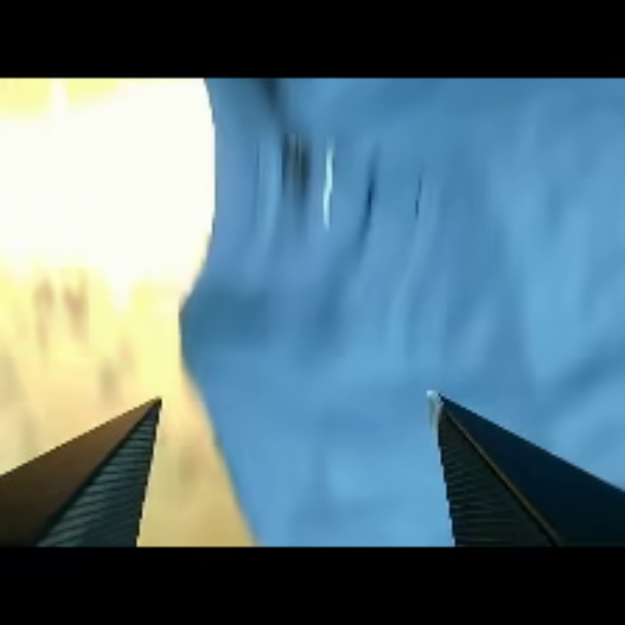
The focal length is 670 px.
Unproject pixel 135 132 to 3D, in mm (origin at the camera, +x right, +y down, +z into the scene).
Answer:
(-73, -89, 314)

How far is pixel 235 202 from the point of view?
13.04 inches

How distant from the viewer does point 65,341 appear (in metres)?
0.360

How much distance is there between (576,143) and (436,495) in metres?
0.224

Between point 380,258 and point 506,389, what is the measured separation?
11.7cm

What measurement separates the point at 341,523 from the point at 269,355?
130mm

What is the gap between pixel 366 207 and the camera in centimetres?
33.6

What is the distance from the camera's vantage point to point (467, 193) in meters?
0.335

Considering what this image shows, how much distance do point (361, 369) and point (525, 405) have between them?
4.17 inches

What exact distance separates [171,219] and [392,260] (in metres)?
0.115

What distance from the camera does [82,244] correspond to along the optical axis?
13.26 inches

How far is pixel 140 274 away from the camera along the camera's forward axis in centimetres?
34.6

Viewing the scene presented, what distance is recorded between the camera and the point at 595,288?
0.368 m

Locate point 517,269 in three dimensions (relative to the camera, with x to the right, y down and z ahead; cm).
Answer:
(12.1, -2.9, 35.8)

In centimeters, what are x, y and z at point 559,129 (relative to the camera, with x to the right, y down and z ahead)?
(12.9, -9.3, 32.3)

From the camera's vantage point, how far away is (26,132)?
0.311 m

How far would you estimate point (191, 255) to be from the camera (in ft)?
1.124

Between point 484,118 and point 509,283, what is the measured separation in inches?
3.59
